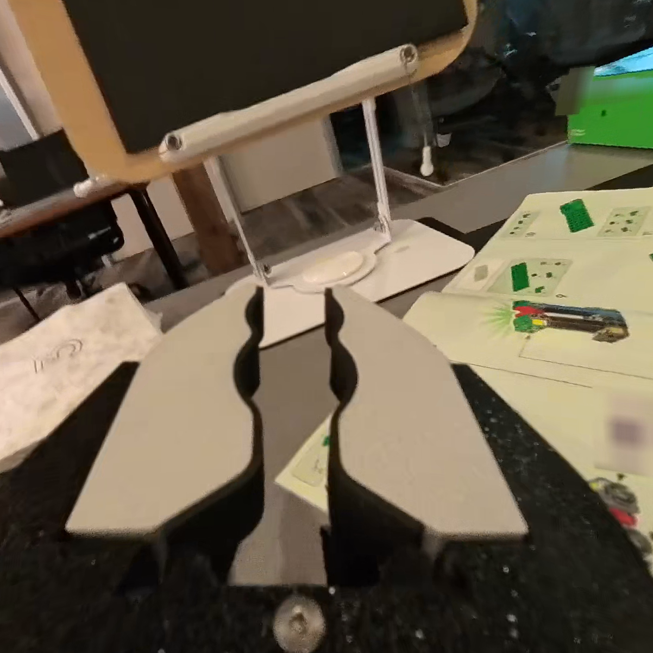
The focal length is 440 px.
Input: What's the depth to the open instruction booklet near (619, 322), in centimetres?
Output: I'd say 24.4 cm.
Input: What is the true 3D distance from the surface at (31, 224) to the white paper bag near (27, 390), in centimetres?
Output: About 138.9 cm, straight-line.
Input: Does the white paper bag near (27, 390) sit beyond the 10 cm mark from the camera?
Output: yes
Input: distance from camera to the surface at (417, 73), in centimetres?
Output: I'd say 36.3 cm.
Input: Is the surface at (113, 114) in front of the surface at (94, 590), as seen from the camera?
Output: no
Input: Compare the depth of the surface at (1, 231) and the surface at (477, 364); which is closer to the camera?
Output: Looks like the surface at (477, 364).
